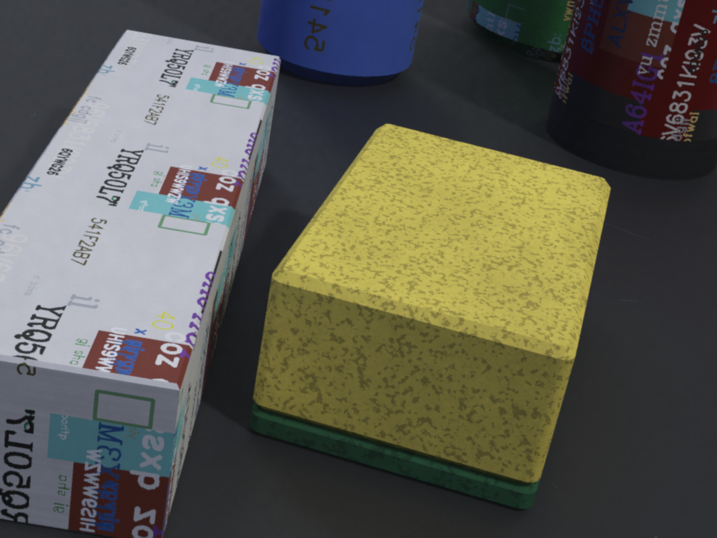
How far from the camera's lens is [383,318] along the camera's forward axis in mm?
266

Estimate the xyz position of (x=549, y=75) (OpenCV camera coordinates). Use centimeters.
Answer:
(7.9, -8.0, 54.2)

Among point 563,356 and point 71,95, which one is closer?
point 563,356

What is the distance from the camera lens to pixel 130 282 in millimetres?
261

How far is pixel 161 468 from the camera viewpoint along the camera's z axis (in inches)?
9.47

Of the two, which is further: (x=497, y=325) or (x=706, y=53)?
(x=706, y=53)

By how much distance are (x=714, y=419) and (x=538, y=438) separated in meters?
0.075

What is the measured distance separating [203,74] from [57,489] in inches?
6.31

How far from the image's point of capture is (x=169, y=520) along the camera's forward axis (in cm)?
25.6

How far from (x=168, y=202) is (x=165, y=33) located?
22.9 cm

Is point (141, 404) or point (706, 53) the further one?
point (706, 53)

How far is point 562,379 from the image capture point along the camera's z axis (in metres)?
0.262

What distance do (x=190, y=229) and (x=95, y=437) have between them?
6.3 centimetres

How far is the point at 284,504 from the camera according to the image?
0.875 ft

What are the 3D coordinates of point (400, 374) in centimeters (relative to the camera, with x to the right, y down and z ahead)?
(0.9, 2.2, 27.0)

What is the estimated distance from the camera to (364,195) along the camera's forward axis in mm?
308

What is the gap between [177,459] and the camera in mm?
254

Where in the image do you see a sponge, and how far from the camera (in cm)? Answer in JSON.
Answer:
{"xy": [433, 314], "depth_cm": 26.4}
